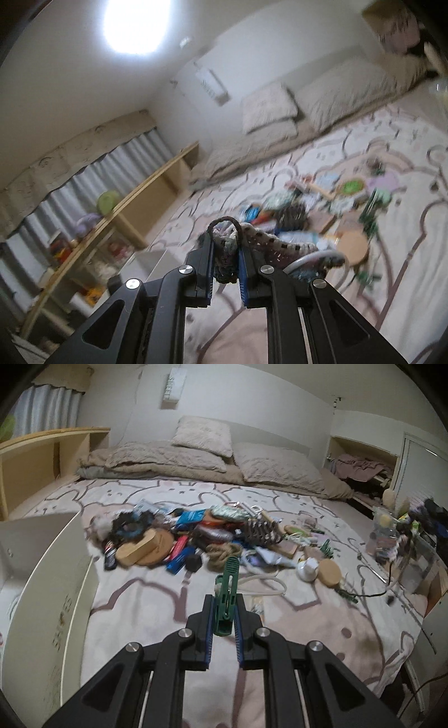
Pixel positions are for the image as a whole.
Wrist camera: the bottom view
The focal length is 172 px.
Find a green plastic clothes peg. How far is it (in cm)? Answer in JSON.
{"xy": [226, 588], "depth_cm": 10.8}
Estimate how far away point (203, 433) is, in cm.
85.4
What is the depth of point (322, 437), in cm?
116.8
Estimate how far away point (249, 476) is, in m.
0.90
